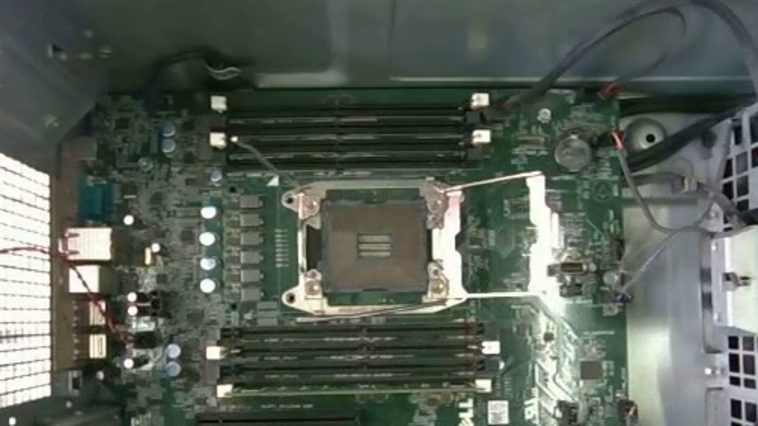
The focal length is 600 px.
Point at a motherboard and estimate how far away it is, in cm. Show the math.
Location: (345, 277)
Endpoints: (77, 350), (624, 346)
Size in pixels = sqrt((624 - 77)^2 + (350 - 346)^2) = 547 px
Physical size: about 30.2 cm
Depth = focal length * physical size / size in pixels = 600 * 30.2 / 547 = 33.1 cm
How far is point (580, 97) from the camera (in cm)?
34.1
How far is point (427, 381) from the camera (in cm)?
33.3
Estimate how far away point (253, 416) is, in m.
0.329
